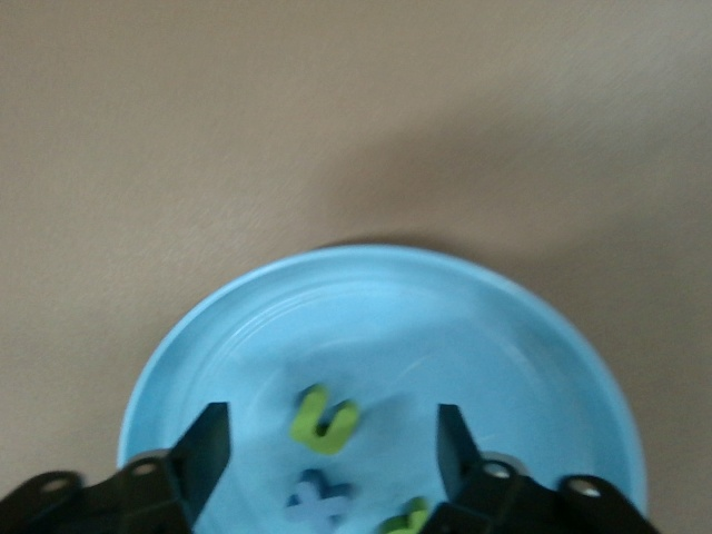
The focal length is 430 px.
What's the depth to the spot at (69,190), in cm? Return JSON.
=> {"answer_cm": 18.2}
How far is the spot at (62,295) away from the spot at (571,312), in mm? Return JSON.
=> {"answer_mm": 218}
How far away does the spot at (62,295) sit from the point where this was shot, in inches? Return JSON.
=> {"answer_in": 7.5}
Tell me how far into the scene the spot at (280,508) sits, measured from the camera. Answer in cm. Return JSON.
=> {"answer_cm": 19.2}
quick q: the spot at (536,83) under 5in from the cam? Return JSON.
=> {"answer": false}
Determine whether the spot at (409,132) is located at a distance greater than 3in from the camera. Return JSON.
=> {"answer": true}
